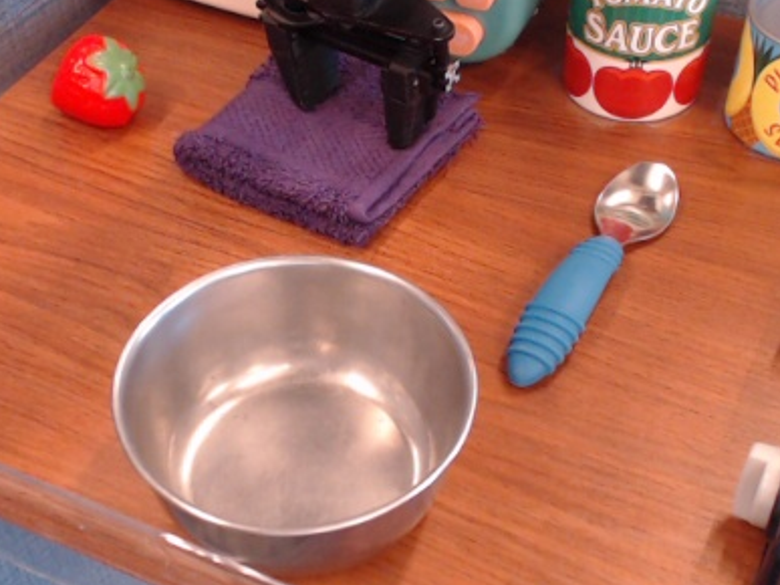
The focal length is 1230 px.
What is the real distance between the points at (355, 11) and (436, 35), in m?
0.036
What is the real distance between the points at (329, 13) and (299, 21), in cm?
3.5
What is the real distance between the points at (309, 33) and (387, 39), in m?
0.040
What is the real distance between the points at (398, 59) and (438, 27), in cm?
2.9
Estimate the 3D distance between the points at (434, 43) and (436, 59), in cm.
0.8
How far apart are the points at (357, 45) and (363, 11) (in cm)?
2.5
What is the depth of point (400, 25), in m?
0.492
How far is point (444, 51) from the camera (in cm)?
49.6
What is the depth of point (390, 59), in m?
0.515
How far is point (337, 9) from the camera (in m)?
0.502
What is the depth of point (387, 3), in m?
0.502
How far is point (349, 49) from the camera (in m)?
0.527
